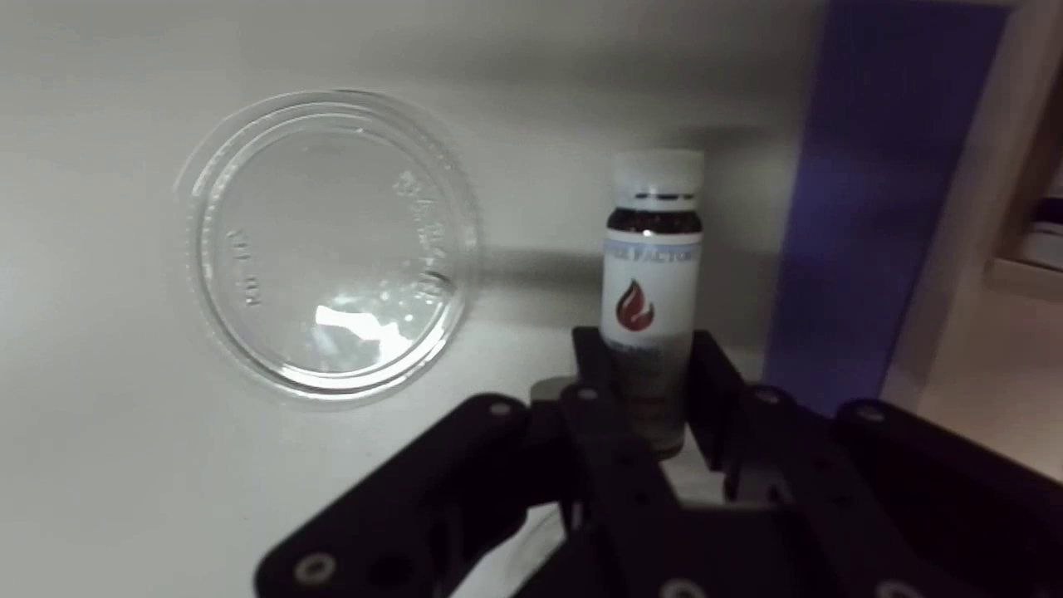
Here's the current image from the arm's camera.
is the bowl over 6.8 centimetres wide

yes

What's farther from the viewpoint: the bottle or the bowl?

Probably the bowl.

